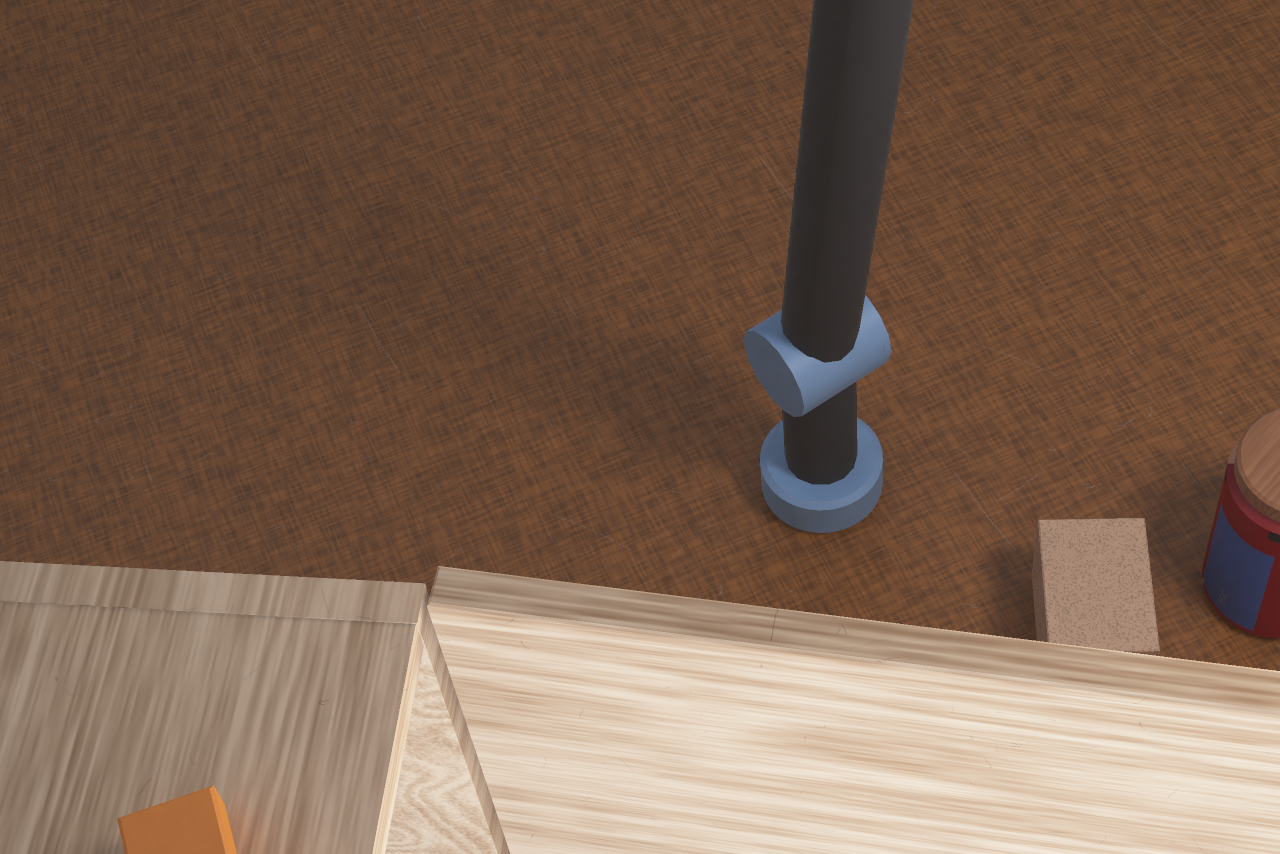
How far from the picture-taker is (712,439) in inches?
56.96

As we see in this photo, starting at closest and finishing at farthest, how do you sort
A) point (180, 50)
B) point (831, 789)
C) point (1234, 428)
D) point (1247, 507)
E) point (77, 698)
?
1. point (77, 698)
2. point (831, 789)
3. point (1247, 507)
4. point (1234, 428)
5. point (180, 50)

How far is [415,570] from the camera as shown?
1.410 meters

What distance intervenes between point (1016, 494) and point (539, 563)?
30.8cm

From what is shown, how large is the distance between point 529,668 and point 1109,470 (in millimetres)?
807

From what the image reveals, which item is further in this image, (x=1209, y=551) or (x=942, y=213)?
(x=942, y=213)

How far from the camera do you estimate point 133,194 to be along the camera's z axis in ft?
5.295

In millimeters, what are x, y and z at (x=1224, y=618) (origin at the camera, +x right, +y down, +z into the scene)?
(355, 116, 1332)

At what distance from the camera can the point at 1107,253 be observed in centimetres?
150.5

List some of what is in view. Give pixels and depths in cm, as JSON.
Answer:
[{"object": "box", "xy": [1094, 585], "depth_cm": 128.6}]

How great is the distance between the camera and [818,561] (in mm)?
1387

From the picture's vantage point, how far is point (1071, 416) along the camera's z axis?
143.2cm

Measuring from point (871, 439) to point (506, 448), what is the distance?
0.800ft

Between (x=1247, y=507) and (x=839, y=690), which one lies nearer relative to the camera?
(x=839, y=690)

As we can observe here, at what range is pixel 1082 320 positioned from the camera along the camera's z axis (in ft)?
4.838

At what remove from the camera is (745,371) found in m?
1.475

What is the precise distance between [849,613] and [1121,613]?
0.175 meters

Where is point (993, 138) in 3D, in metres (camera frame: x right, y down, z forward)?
(0.253, -0.206, 1.572)
